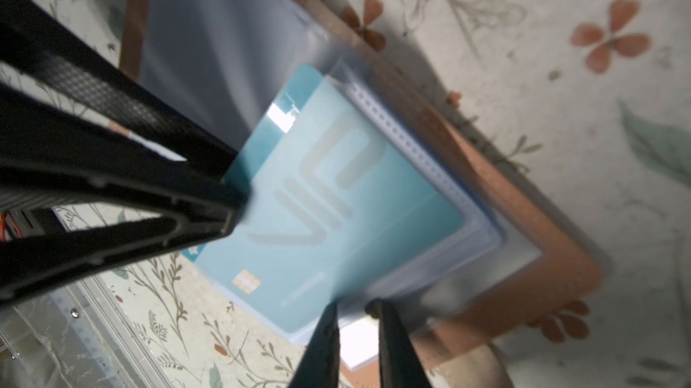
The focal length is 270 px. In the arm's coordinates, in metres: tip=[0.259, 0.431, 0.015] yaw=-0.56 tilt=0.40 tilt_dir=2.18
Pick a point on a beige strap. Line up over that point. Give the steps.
Beige strap: pixel (476, 375)
Going straight down, the gripper lands at: (364, 320)
Offset right in the picture ≈ 0.038 m
Offset up in the picture ≈ -0.010 m
Picture right, in the arm's axes = (cos(yaw), sin(yaw)) = (cos(-0.56), sin(-0.56)) = (0.847, -0.531)
Picture up, in the arm's axes = (-sin(yaw), cos(yaw)) = (0.531, 0.847)
Move = offset right × picture right + offset up × picture up = 0.038 × (0.847, -0.531) + (-0.010) × (0.531, 0.847) = (0.027, -0.029) m
Target = tip + move = (0.259, 0.431) + (0.027, -0.029) = (0.286, 0.402) m
Length of the move = √(0.027² + (-0.029)²) = 0.040 m
Lined up to begin with (within 0.02 m)? 0.040 ≥ 0.02, so no
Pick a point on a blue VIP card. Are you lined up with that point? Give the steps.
Blue VIP card: pixel (347, 213)
Going straight down, the gripper lands at: (364, 320)
Offset right in the picture ≈ -0.004 m
Offset up in the picture ≈ 0.041 m
Picture right, in the arm's axes = (cos(yaw), sin(yaw)) = (cos(-0.56), sin(-0.56)) = (0.847, -0.531)
Picture up, in the arm's axes = (-sin(yaw), cos(yaw)) = (0.531, 0.847)
Move = offset right × picture right + offset up × picture up = -0.004 × (0.847, -0.531) + 0.041 × (0.531, 0.847) = (0.018, 0.037) m
Target = tip + move = (0.259, 0.431) + (0.018, 0.037) = (0.277, 0.468) m
Length of the move = √(0.018² + 0.037²) = 0.041 m
Lined up (within 0.02 m)? 0.041 ≥ 0.02, so no
